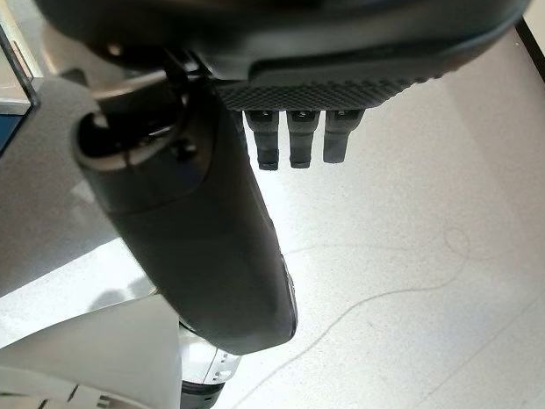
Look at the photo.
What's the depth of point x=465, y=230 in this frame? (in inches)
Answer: ~28.9 inches
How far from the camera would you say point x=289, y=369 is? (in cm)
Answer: ~60.7 centimetres
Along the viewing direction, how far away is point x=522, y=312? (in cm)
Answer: ~73.4 centimetres
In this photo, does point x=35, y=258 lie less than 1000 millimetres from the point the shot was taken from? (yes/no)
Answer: Yes
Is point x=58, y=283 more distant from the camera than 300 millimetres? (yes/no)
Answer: Yes
